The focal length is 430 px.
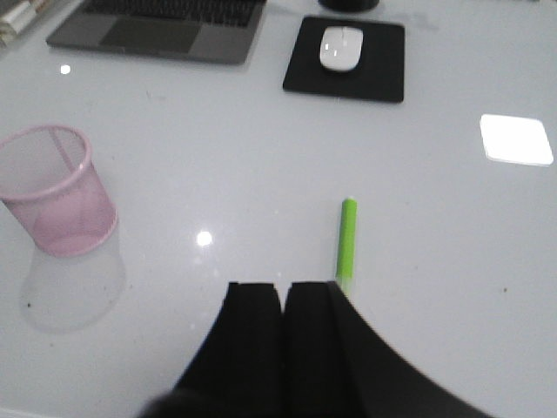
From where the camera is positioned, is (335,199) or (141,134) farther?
(141,134)

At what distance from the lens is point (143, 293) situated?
1.289 feet

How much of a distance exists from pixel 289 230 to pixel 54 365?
9.27 inches

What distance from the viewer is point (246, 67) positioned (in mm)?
605

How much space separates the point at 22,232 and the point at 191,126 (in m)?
0.217

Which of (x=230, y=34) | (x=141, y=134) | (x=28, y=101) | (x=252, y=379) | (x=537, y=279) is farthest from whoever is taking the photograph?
(x=230, y=34)

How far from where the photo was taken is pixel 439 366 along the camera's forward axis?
352mm

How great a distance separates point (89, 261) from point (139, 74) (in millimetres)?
295

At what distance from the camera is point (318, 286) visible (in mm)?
111

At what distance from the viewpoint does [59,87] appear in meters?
0.578

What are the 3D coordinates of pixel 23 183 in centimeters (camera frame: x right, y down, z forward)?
(-23.1, -1.4, 39.5)

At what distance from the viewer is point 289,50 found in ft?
2.079

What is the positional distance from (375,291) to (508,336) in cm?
11.4

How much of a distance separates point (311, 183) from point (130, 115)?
24.8 cm

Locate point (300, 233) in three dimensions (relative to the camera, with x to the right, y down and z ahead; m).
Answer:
(0.025, 0.035, 0.432)

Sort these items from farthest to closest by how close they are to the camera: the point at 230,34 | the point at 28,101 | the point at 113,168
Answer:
the point at 230,34
the point at 28,101
the point at 113,168

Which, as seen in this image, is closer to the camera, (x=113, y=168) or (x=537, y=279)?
(x=537, y=279)

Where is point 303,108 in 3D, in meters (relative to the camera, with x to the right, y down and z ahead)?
(0.035, -0.116, 0.550)

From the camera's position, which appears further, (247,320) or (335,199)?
(335,199)

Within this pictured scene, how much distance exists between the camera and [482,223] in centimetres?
43.9

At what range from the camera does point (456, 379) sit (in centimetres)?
34.5

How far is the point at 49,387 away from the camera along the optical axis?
34.4 centimetres

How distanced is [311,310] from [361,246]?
32.9 centimetres
